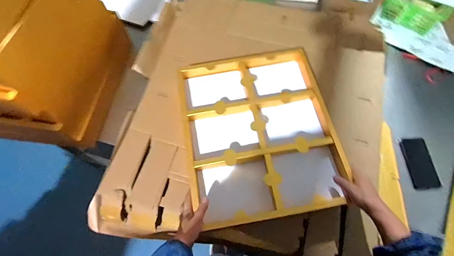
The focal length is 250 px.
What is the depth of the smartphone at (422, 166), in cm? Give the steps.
Edges: (410, 138), (428, 189)
True size across the line of sight ≈ 16.7 cm
Size in pixels = √((428 − 410)² + (189 − 138)²) = 54 px
Depth = focal length × true size ÷ size in pixels = 250 × 16.7 ÷ 54 = 77.3 cm
